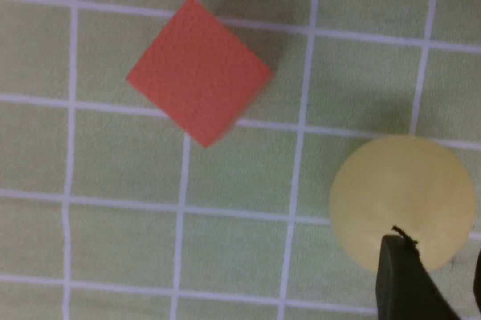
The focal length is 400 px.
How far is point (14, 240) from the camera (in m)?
0.17
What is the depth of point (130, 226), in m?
0.17
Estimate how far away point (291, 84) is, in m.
0.17
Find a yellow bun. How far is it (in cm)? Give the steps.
Position in the image: (402, 186)
Edges: (329, 206), (474, 201)
Size in the image = sqrt((474 - 329)**2 + (206 - 201)**2) = 145 px
True size ~ 5.3 cm
Distance = focal length * true size / size in the image = 400 * 5.3 / 145 = 14.6 cm
